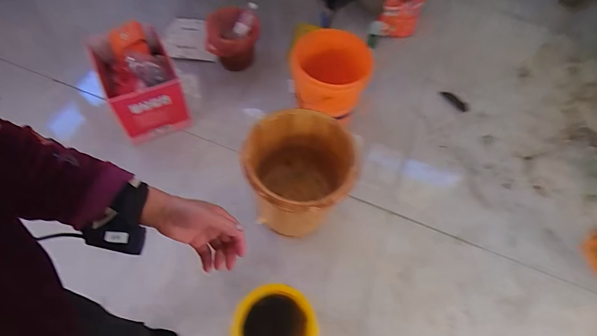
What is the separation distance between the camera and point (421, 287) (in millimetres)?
1213

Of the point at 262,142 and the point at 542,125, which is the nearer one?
the point at 262,142

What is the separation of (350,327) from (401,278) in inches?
10.43

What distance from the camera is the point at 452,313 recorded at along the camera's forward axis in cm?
117.5

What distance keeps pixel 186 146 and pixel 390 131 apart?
3.388ft

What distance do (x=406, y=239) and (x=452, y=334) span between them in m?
0.349

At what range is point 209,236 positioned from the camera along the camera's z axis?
49.6 centimetres

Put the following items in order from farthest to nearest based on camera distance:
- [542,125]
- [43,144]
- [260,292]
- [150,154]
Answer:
[542,125], [150,154], [260,292], [43,144]

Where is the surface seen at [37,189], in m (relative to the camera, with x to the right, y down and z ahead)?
(-0.303, 0.025, 0.389)

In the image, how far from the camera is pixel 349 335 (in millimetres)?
1100

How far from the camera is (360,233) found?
4.103ft

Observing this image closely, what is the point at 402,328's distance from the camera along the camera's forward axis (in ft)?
3.692

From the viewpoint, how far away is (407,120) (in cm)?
176.3

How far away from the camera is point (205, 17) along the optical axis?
181.9 centimetres

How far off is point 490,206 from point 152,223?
1411 mm

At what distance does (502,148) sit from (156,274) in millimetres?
1558

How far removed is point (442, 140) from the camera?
157.8cm

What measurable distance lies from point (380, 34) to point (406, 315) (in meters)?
1.501

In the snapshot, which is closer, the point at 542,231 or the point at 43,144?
the point at 43,144

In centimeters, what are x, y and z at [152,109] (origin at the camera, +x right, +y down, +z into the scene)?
(-59.0, -23.5, 134.9)

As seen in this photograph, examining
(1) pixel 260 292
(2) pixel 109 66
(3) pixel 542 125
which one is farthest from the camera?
(3) pixel 542 125

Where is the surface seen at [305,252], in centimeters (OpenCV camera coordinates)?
(2.5, 30.9, 122.6)
